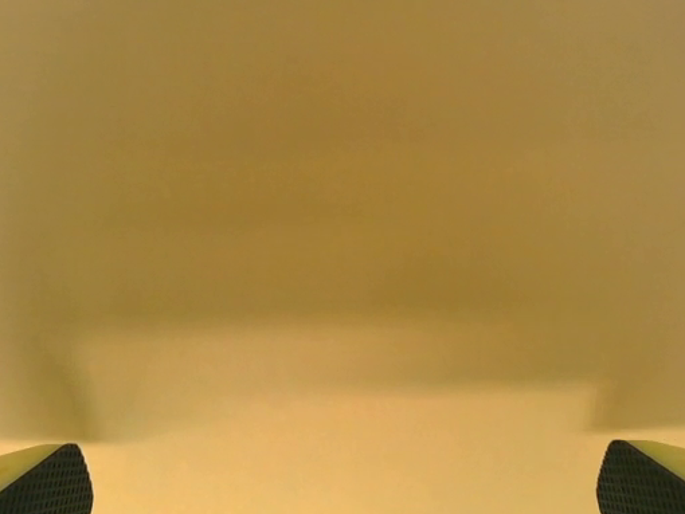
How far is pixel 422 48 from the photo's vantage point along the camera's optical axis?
0.077 metres

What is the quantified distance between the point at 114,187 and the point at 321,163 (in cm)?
3.3

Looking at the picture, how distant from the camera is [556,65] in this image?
0.078 meters

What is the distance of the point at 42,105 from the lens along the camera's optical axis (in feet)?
0.256

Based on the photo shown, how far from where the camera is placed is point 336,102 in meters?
0.079

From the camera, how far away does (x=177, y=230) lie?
85 mm

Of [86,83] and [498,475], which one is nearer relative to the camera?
[86,83]

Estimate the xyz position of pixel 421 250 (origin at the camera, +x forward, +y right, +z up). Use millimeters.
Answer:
(88, 13, 1)

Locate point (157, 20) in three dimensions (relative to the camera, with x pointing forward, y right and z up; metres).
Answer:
(0.074, -0.026, 0.033)

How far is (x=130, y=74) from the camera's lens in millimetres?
77

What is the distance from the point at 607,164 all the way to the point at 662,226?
1.5 cm

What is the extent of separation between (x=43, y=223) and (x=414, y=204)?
0.197ft

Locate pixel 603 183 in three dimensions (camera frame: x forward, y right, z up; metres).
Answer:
(0.084, 0.041, 0.012)

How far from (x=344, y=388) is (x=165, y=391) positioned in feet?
0.109

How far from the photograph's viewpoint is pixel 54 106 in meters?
0.078

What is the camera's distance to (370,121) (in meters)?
0.080

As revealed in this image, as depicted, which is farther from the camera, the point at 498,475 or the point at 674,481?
the point at 498,475

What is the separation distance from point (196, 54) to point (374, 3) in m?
0.026

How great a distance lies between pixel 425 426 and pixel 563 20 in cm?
7.2

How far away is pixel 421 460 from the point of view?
103 mm

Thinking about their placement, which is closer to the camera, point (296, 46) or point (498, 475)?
point (296, 46)
